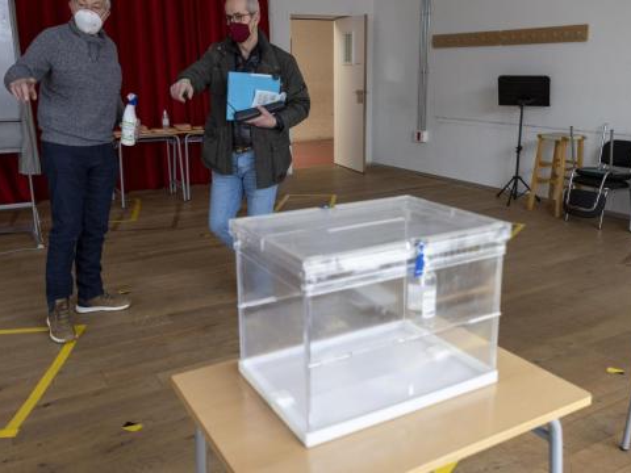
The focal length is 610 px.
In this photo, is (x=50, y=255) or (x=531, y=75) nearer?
(x=50, y=255)

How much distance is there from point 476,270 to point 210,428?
580 millimetres

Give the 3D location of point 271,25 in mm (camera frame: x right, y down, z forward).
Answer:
(-542, -2589, 7437)

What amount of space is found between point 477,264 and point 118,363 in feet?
6.73

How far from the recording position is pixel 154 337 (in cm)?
303

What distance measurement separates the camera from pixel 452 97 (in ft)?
23.2

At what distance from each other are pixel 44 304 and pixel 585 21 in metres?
5.06

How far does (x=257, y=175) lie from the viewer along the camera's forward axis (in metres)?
2.94

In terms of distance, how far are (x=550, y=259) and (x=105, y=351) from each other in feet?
9.94

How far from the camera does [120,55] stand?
639 cm

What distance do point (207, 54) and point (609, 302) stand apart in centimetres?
259

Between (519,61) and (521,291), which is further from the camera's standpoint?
(519,61)

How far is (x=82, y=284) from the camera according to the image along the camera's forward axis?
3243 mm

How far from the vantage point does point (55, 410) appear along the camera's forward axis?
2.36 meters

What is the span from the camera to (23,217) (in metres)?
5.51

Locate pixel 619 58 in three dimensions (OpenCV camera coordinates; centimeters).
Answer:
(261, -153, 533)

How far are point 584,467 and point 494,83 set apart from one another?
5132 mm

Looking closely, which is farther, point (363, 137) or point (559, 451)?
point (363, 137)

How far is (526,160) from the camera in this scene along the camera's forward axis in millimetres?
6307

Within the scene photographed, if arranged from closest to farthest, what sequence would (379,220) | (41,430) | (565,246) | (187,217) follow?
(379,220)
(41,430)
(565,246)
(187,217)

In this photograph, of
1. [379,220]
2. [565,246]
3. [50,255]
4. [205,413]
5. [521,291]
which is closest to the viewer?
[205,413]

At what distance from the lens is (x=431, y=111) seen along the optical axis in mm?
7396

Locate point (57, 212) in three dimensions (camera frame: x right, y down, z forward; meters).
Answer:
(-1.19, -0.11, 2.74)
